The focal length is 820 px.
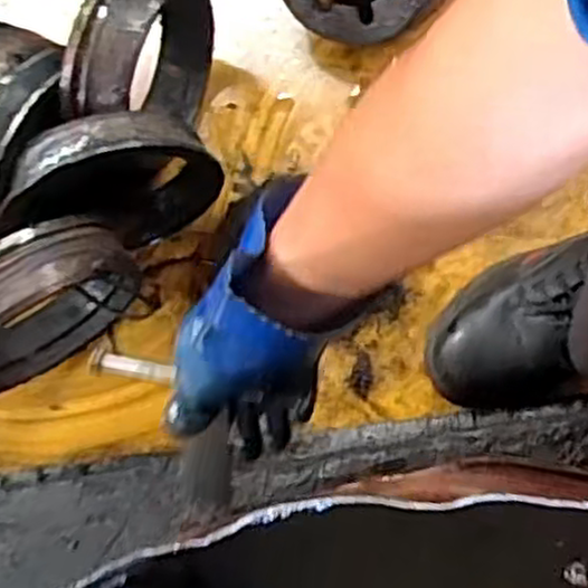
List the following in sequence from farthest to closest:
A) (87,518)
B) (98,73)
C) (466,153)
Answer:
(87,518) > (98,73) > (466,153)

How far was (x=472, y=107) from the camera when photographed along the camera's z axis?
0.274 metres

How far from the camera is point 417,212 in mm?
341

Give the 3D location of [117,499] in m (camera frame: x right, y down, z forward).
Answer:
(-0.141, 0.167, 0.723)

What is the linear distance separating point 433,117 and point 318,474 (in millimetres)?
468

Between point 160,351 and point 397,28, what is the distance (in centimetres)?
36.5

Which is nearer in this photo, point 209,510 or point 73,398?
point 209,510

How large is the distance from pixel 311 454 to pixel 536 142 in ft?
1.576

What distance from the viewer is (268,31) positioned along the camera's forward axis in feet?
2.757

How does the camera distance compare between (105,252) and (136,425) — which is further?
(136,425)

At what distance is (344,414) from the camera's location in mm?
728

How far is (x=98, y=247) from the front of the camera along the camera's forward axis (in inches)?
26.51

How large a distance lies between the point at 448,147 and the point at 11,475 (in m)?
0.600

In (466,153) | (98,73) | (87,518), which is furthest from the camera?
(87,518)

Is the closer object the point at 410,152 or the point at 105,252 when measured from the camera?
the point at 410,152

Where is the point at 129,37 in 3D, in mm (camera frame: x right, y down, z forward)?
(-125, -198, 642)

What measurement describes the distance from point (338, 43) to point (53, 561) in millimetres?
518

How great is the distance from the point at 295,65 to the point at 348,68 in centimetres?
6.1

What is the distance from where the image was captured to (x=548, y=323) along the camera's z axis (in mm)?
634

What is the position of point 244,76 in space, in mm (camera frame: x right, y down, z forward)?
(-49, -221, 836)

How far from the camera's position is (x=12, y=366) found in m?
0.760

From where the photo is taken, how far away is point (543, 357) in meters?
0.633

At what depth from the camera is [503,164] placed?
295 millimetres
